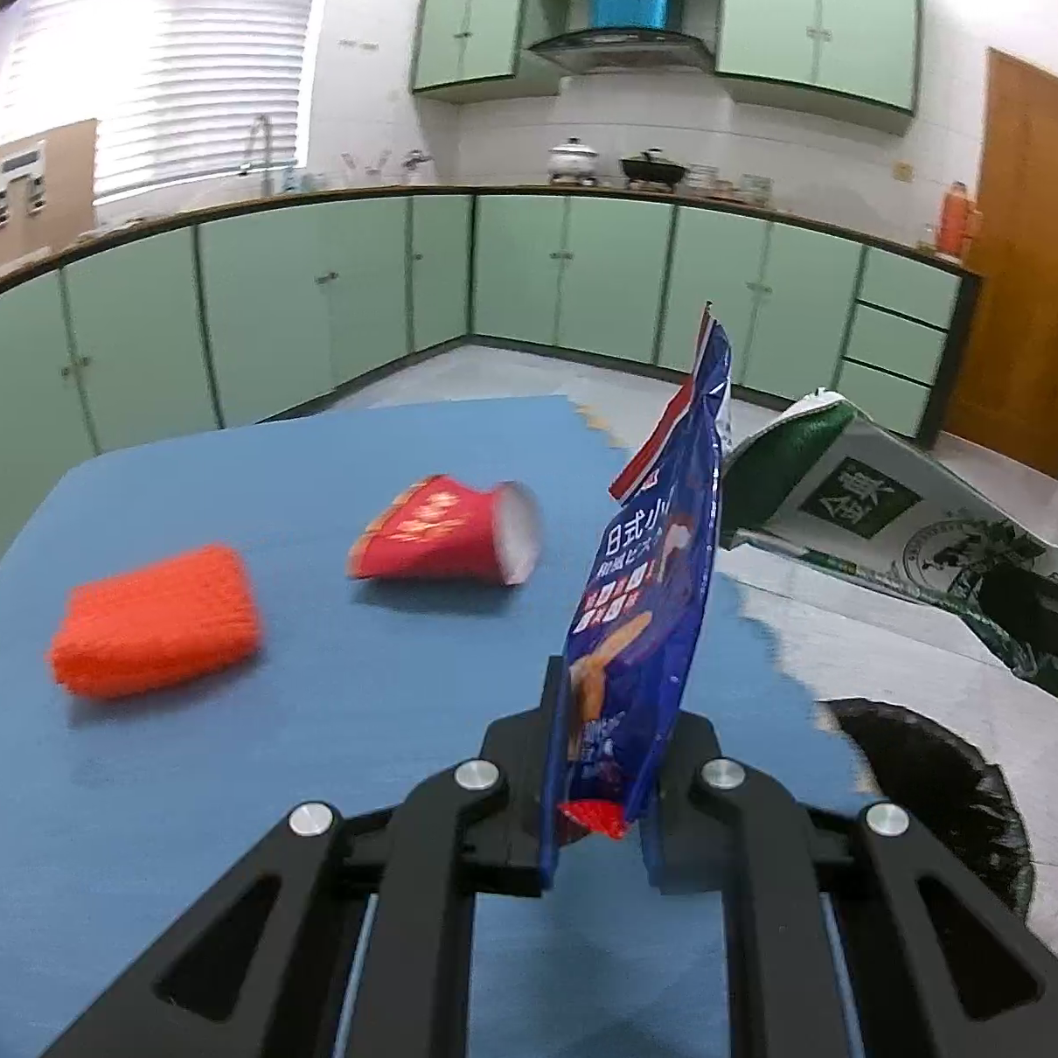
Input: One person says the orange sponge is left of the red paper cup in the camera view; another says right. Which word did the correct person use: left or right?
Output: left
Input: If the red paper cup and the orange sponge are sorted by x with reverse=True, which ends up last, the orange sponge or the red paper cup?
Output: the orange sponge
